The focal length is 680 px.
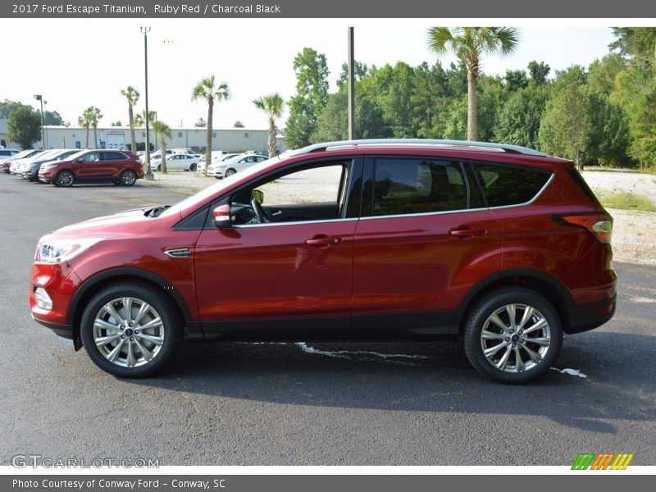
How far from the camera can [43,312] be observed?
5352 millimetres

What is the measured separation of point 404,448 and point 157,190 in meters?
26.2

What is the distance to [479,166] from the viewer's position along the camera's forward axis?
5.32 metres

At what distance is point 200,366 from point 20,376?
140cm

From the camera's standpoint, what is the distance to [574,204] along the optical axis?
5273 mm

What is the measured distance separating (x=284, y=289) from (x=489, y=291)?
158 centimetres

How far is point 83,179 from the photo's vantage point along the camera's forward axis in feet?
102

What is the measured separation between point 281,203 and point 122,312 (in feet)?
6.48

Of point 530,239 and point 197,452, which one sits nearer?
point 197,452

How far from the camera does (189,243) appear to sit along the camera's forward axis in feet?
16.9

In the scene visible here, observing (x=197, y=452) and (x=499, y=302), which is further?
(x=499, y=302)

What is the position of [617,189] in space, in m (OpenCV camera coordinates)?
(11.15, -2.17, 26.23)

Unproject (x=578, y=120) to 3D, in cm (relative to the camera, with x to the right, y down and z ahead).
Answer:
(1789, -893, 4856)

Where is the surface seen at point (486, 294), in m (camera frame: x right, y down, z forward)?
(1.23, 0.38, 5.26)

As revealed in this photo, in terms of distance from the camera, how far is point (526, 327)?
5211mm

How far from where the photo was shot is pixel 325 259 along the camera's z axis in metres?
5.11

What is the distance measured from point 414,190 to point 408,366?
4.95 feet

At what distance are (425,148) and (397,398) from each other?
6.37 feet

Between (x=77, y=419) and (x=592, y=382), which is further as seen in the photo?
(x=592, y=382)

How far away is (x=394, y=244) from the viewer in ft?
16.8

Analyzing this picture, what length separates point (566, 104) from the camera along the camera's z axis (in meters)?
48.8
